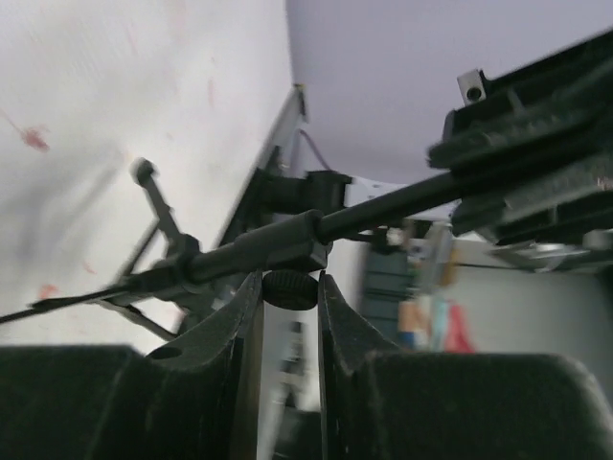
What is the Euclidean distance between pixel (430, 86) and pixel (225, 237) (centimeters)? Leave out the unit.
52.4

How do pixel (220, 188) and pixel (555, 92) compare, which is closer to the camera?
pixel (555, 92)

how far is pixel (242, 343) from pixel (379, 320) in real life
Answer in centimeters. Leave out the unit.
269.7

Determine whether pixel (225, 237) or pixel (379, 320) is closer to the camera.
pixel (225, 237)

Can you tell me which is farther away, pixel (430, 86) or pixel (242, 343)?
pixel (430, 86)

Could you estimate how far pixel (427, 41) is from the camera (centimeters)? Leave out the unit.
68.5

